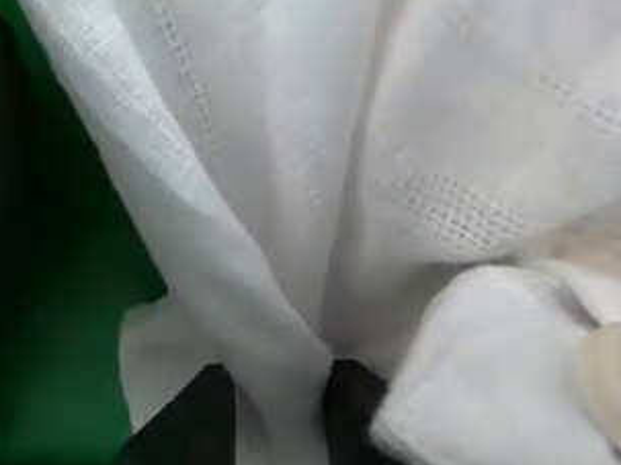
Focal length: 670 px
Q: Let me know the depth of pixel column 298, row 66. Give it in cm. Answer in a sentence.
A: The camera is separated from pixel column 298, row 66 by 9.6 centimetres.
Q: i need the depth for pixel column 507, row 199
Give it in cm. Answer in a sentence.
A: The z-distance from the camera to pixel column 507, row 199 is 10.2 centimetres.
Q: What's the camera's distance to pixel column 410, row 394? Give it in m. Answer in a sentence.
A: Pixel column 410, row 394 has a depth from the camera of 0.090 metres.
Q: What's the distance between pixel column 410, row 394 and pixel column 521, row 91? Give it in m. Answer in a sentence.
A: Pixel column 521, row 91 lies at a distance from pixel column 410, row 394 of about 0.046 metres.
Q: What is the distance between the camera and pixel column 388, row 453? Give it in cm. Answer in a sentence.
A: Looking through the camera, pixel column 388, row 453 is about 8.0 centimetres away.
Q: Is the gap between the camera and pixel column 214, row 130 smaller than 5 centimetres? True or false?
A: false
